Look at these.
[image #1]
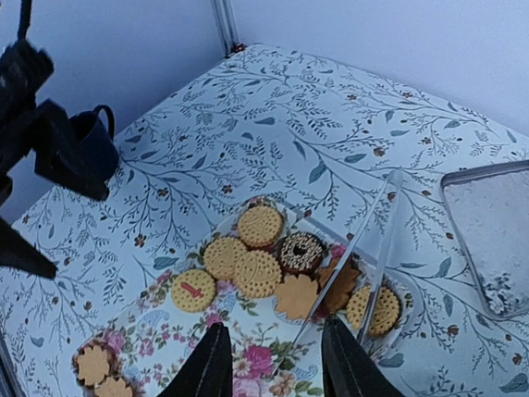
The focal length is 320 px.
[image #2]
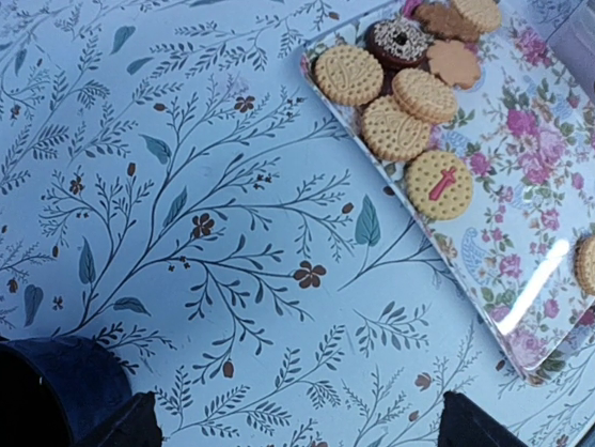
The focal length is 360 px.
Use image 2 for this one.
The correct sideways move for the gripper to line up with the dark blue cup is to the left.
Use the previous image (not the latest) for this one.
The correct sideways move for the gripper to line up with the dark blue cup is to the left.
